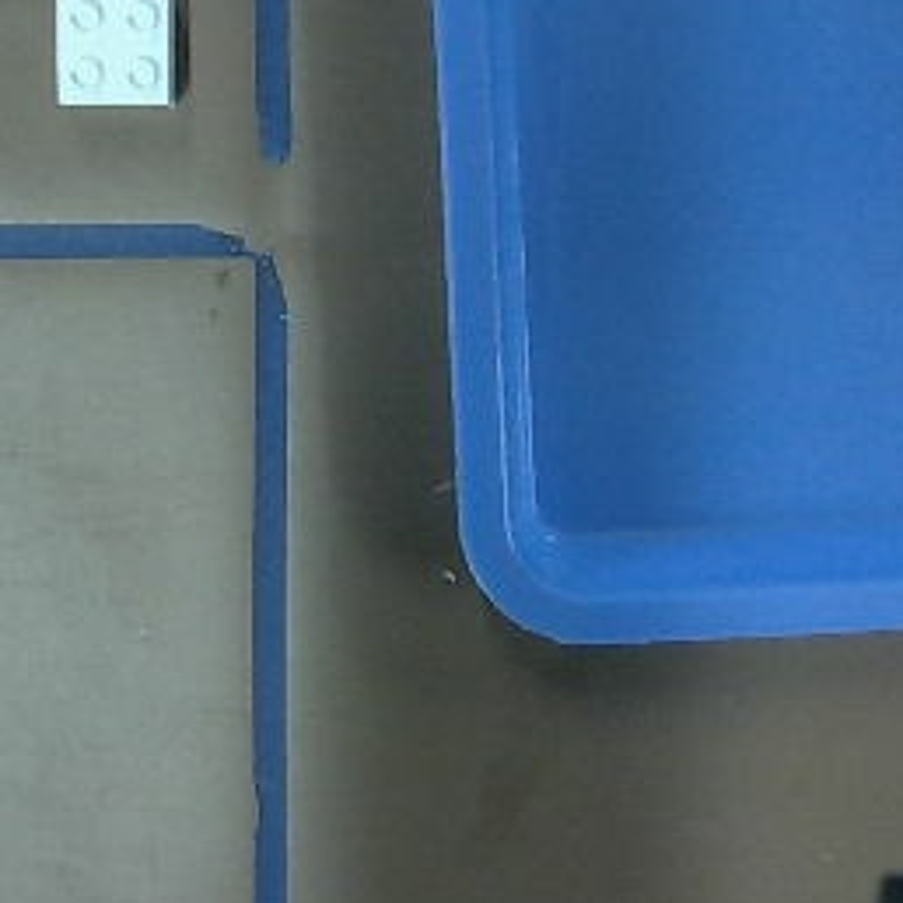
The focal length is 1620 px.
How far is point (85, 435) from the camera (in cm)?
49.1
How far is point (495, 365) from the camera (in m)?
0.452
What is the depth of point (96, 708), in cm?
50.1
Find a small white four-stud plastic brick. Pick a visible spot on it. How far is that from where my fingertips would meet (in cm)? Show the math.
Where the fingertips would meet: at (386, 895), depth ~ 16.0 cm
Small white four-stud plastic brick: at (117, 36), depth ~ 47.0 cm
Forward = object depth - fingertip depth = 47.0 - 16.0 = 31.0 cm
Right of the fingertips ~ -5.5 cm
Down from the fingertips ~ -13.6 cm
Distance = sqrt(forward**2 + right**2 + down**2) = sqrt(31.0**2 + (-5.5)**2 + (-13.6)**2) = 34.3 cm
